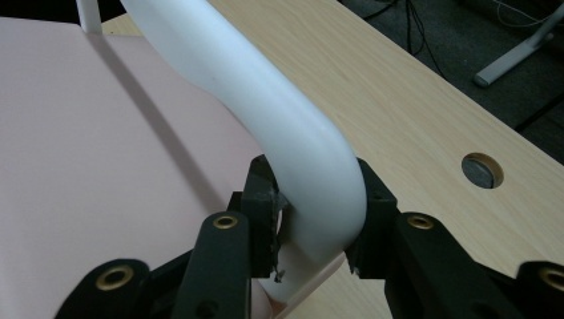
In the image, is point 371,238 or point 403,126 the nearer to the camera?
point 371,238

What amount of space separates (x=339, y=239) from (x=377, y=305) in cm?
24.9

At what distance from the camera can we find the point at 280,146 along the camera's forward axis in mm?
78

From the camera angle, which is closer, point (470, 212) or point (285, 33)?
point (470, 212)

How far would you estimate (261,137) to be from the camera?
8.1 cm

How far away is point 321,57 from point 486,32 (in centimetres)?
140.0

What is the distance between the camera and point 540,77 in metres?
1.25

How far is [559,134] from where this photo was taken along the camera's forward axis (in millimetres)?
1122

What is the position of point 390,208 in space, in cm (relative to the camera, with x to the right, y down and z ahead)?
(2.9, 1.3, 7.6)

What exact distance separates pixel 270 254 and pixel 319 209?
0.74 inches

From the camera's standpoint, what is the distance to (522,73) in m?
1.26

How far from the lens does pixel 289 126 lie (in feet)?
0.25

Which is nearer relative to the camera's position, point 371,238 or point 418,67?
point 371,238

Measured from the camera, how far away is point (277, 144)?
7.8 cm

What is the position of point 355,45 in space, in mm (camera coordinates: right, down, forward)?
(117, -178, 454)

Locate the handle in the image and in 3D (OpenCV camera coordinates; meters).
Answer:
(266, 100), at (-0.004, -0.016, 0.077)

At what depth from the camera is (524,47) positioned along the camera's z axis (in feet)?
4.21

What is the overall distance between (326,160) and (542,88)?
1620 millimetres
